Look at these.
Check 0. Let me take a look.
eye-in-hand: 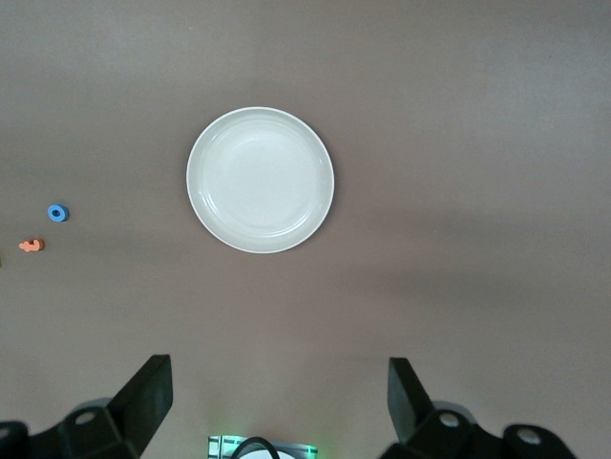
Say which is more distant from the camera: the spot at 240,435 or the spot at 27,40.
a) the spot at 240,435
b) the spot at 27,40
a)
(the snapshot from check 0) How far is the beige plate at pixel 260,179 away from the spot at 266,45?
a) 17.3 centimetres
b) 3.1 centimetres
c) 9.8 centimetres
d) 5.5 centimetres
a)
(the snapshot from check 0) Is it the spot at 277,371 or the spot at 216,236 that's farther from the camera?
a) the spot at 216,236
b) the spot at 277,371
b)
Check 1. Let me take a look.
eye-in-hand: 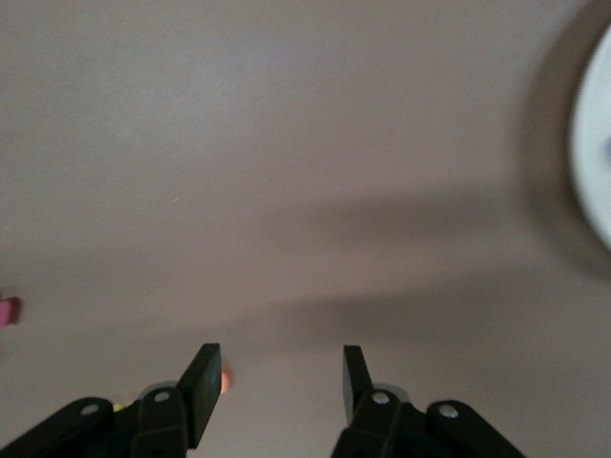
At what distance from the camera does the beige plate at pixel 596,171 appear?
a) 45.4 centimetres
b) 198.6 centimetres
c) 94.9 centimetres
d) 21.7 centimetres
d)
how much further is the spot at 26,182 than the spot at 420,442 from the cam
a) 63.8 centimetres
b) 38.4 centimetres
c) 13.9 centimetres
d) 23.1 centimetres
c)
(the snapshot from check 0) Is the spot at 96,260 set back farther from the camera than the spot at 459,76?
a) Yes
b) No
a)
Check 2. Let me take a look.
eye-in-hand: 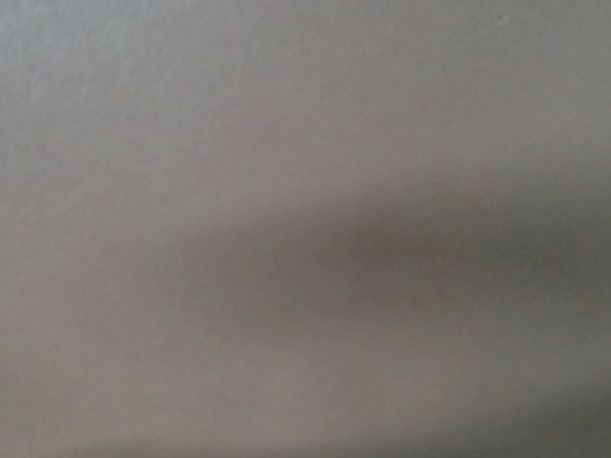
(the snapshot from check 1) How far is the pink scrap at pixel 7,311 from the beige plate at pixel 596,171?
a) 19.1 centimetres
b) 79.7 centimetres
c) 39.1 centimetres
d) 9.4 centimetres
c)
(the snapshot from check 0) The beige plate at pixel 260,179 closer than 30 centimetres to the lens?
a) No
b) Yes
a)
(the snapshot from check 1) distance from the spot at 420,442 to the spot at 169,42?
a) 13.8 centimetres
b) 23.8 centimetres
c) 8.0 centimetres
b)
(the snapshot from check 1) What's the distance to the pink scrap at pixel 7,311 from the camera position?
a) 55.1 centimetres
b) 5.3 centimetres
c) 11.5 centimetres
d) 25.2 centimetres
d)
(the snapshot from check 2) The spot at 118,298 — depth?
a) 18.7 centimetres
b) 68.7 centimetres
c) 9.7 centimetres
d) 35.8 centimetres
a)
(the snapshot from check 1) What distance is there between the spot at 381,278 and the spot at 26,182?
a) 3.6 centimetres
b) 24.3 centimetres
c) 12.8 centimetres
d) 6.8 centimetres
b)
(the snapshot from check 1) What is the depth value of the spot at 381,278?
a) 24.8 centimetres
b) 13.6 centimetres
a)
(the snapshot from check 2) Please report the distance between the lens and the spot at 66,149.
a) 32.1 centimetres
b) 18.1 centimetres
b)
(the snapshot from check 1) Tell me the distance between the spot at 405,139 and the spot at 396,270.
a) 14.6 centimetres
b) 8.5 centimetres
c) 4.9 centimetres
b)
